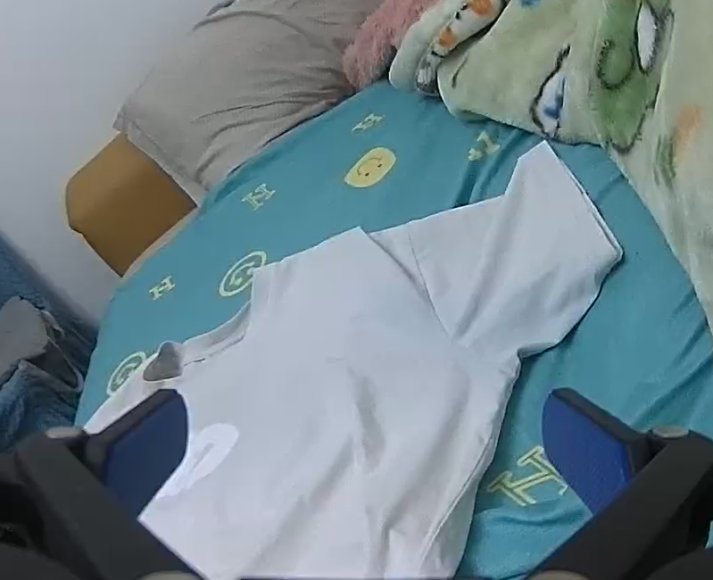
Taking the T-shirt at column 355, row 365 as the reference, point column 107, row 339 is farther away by 18.0 in.
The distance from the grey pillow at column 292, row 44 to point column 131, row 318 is 20.6 in.
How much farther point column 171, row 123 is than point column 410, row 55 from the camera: 13.6 in.
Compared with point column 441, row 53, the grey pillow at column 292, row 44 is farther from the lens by 13.1 in.
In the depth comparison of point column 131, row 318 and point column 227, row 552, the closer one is point column 227, row 552.
